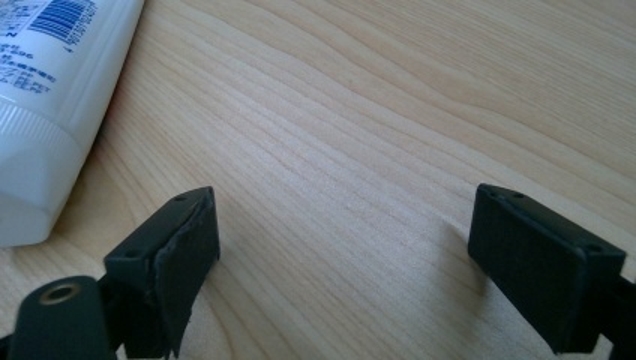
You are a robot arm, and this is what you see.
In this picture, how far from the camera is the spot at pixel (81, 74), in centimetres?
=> 10.8
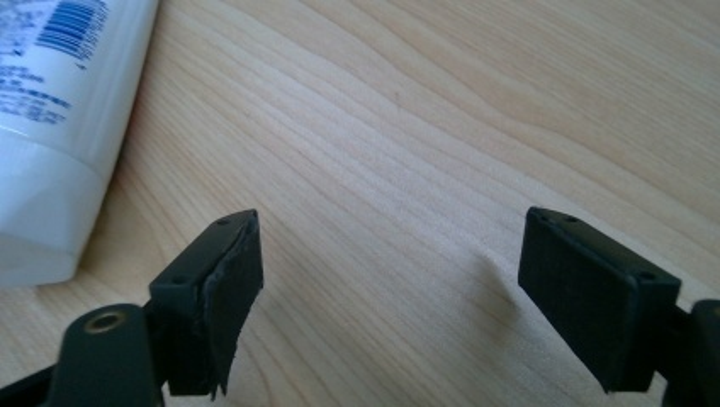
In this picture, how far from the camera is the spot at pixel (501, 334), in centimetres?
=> 10.8
